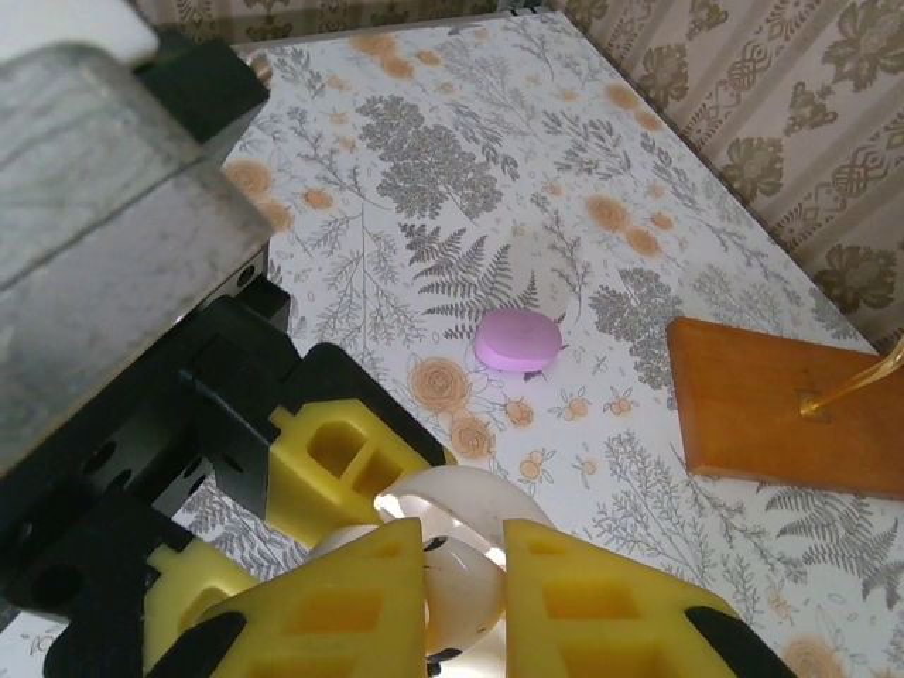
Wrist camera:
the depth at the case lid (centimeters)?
9.9 centimetres

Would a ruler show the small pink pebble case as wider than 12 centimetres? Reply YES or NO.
NO

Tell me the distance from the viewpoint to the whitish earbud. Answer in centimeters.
9.3 centimetres

